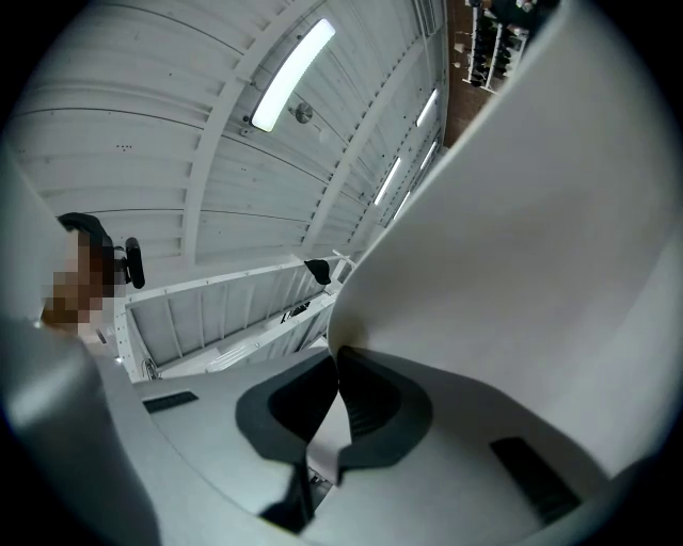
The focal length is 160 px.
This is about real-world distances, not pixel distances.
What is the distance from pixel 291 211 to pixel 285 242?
491mm

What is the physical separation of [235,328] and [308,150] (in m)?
1.941

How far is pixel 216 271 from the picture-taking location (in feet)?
3.759

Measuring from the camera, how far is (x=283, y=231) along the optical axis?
2136mm

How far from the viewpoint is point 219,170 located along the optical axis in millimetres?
1031

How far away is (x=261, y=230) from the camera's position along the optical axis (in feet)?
6.031

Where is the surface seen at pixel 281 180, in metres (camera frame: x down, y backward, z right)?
(-1.009, -1.604, -0.686)

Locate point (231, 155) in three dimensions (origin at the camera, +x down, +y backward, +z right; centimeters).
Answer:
(-97.7, -102.3, -94.1)

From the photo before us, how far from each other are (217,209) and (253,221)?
0.454 metres

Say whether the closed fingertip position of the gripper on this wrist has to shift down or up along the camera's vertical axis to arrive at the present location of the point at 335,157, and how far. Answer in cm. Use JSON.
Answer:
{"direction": "up", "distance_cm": 160.2}

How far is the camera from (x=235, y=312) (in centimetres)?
93.0

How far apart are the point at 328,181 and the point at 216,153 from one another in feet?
4.994

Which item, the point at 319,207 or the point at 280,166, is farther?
the point at 319,207

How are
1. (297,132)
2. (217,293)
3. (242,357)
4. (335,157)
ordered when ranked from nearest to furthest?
(242,357)
(217,293)
(297,132)
(335,157)

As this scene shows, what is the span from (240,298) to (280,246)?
1.503 meters

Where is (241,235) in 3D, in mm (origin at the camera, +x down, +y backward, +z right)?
(-405, -1637, -1147)

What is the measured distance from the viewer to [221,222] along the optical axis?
1.351m

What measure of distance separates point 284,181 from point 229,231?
2.693 ft

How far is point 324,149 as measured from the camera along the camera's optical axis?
1726mm

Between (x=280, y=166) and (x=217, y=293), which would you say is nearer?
(x=217, y=293)

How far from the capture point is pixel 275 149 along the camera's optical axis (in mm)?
1299

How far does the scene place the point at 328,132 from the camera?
1.562m

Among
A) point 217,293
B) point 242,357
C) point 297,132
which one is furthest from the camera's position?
point 297,132

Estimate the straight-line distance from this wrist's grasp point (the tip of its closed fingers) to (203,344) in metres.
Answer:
1.200

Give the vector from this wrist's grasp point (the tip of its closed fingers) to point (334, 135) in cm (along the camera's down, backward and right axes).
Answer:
(-173.5, -155.6, -9.2)

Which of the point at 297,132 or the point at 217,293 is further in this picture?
the point at 297,132
